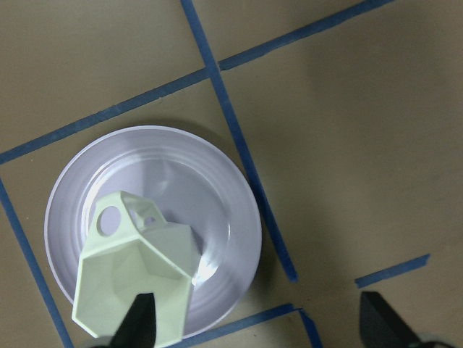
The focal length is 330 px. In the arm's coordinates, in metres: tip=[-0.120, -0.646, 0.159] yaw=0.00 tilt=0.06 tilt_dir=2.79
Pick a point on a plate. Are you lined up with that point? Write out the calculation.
Plate: at (164, 164)
Going straight down, the gripper lands at: (256, 224)
Gap right in the picture ≈ -0.088 m
Gap up in the picture ≈ 0.054 m
Picture right, in the arm's axes = (cos(yaw), sin(yaw)) = (cos(0.00), sin(0.00)) = (1.000, 0.000)
Picture up, in the arm's axes = (-sin(yaw), cos(yaw)) = (0.000, 1.000)
Move = gap right × picture right + gap up × picture up = -0.088 × (1.000, 0.000) + 0.054 × (0.000, 1.000) = (-0.088, 0.054) m
New position = tip + move = (-0.120, -0.646) + (-0.088, 0.054) = (-0.208, -0.592) m
Length of the move = √((-0.088)² + 0.054²) = 0.103 m
Lined up (within 0.02 m)? 0.103 ≥ 0.02, so no
